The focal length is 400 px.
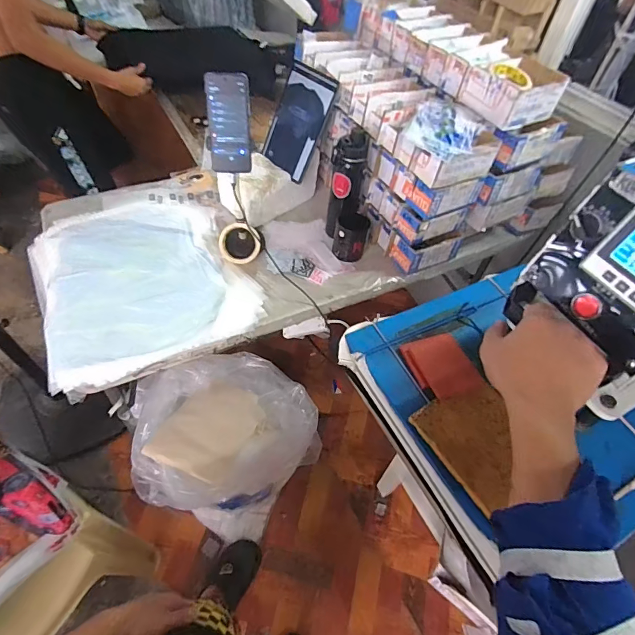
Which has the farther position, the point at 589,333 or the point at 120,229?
the point at 120,229

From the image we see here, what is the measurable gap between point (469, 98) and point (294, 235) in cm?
50.7

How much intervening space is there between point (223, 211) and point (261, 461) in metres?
0.69

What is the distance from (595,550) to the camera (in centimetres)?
28.9

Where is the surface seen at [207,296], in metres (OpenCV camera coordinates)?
(-0.246, -0.048, 0.896)

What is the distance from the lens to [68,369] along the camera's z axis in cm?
78.1

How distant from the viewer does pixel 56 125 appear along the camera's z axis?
4.792 ft

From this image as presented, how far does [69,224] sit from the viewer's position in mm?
1017

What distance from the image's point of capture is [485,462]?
1.683ft

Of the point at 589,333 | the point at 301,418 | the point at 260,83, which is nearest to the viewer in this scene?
the point at 589,333

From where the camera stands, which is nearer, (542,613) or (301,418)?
(542,613)

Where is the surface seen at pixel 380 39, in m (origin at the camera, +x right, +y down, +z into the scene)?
(0.166, -0.732, 1.059)

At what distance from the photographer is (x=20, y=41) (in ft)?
4.06

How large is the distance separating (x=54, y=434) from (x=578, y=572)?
159.0 centimetres

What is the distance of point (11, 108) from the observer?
1379mm

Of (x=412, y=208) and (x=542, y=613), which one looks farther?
(x=412, y=208)

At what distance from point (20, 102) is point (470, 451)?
5.668 feet

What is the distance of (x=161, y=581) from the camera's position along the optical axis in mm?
1222

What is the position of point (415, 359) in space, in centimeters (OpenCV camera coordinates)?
(15.0, 6.5, 61.3)

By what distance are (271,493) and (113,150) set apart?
5.285 ft

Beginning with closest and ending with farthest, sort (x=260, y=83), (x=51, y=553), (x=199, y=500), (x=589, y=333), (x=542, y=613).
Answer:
(x=542, y=613) < (x=589, y=333) < (x=51, y=553) < (x=199, y=500) < (x=260, y=83)

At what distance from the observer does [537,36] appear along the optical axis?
1.07 meters

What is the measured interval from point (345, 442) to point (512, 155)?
1.14 m
